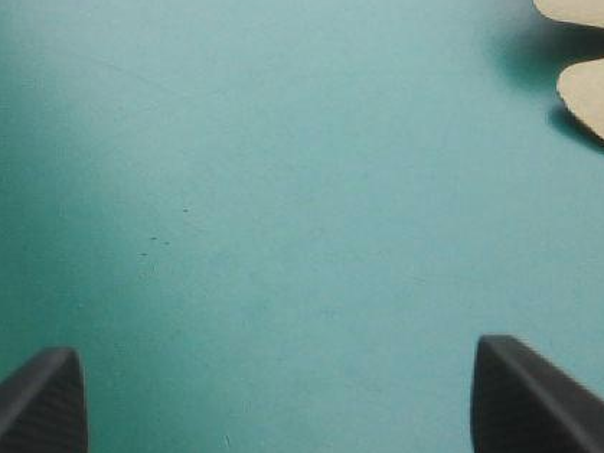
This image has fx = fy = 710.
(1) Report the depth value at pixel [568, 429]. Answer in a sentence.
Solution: From the look of it, pixel [568, 429] is 0.088 meters from the camera.
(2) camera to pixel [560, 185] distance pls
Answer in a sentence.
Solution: Looking through the camera, pixel [560, 185] is about 0.462 meters away.
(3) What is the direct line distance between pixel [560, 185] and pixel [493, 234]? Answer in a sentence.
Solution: In the real scene, pixel [560, 185] and pixel [493, 234] are separated by 0.057 meters, point to point.
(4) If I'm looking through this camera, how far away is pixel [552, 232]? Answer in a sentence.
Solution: From the lens, pixel [552, 232] is about 0.443 meters away.
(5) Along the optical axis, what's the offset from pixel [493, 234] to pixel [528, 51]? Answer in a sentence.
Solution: The additional distance from the camera to pixel [528, 51], beyond pixel [493, 234], is 0.082 meters.
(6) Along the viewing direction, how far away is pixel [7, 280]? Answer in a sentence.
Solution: From where the picture was taken, pixel [7, 280] is about 0.460 meters away.
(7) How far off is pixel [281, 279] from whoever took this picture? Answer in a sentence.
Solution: Pixel [281, 279] sits 0.443 meters from the camera.
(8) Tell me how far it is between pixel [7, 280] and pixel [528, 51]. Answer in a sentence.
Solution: Measured point to point, pixel [7, 280] and pixel [528, 51] are 0.398 meters apart.
